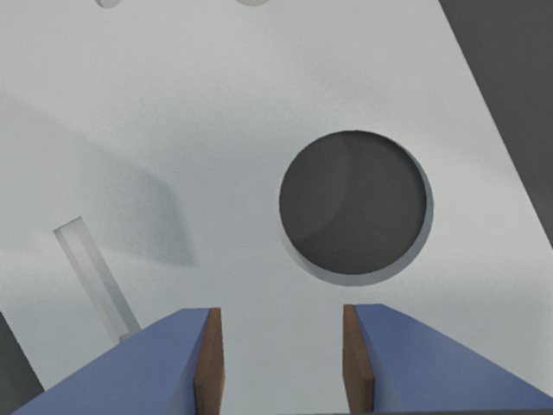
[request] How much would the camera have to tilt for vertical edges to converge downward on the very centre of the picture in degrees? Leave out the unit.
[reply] 11
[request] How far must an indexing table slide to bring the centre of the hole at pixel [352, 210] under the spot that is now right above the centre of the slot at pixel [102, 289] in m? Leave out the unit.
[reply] 0.073
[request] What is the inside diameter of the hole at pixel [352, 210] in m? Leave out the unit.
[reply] 0.041
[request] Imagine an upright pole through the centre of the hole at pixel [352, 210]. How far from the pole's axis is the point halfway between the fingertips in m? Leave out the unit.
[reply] 0.030
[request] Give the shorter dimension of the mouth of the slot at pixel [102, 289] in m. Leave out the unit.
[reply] 0.010
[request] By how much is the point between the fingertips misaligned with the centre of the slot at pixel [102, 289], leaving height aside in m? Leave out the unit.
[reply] 0.054
